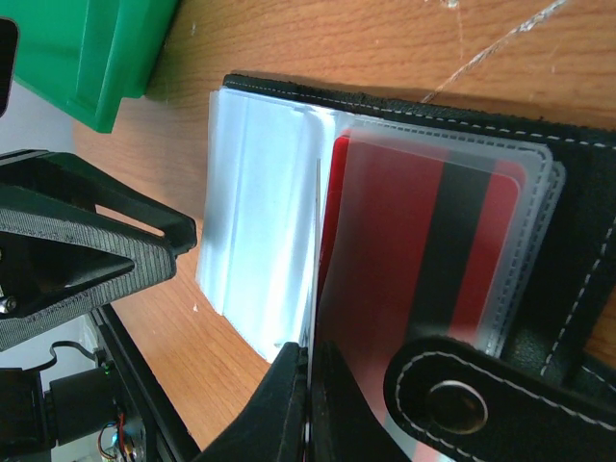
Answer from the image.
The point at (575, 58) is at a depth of 0.07 m.
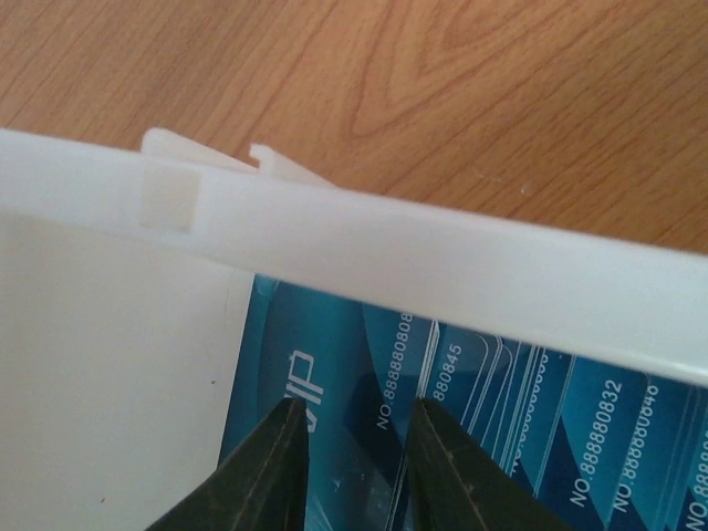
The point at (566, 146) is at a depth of 0.11 m.
